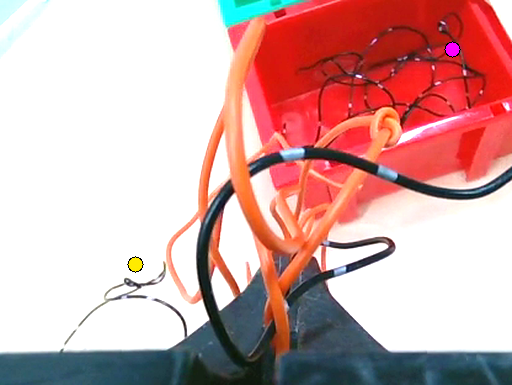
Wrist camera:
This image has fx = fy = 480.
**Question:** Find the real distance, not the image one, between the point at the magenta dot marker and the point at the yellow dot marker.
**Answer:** 0.27 metres or so.

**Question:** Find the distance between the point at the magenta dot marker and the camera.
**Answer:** Roughly 0.34 metres from the viewpoint.

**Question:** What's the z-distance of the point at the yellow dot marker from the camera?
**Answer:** Its depth is about 0.34 metres.

